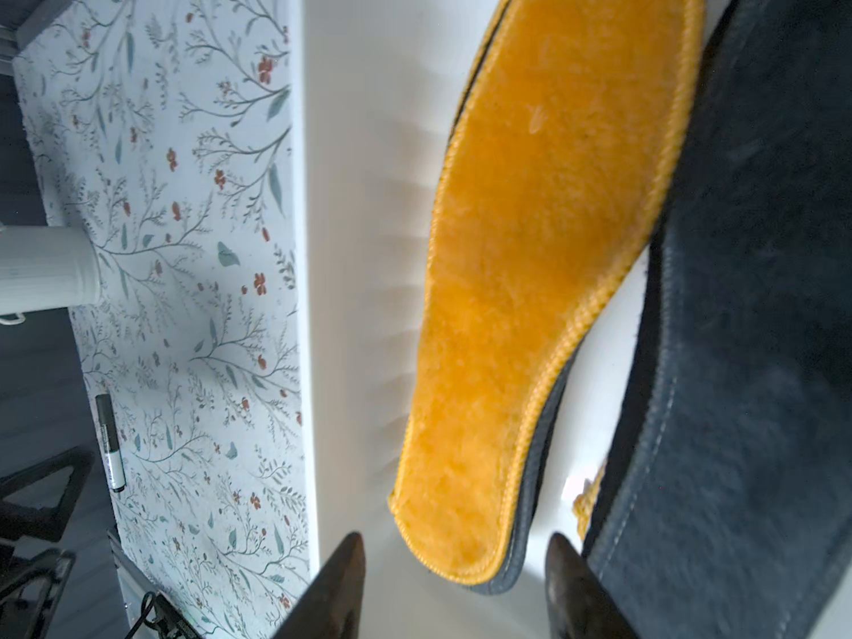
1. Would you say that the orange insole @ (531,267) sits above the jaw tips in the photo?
yes
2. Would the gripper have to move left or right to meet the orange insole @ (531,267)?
right
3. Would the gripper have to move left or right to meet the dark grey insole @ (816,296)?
right
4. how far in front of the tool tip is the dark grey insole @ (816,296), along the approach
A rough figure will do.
approx. 1 inch
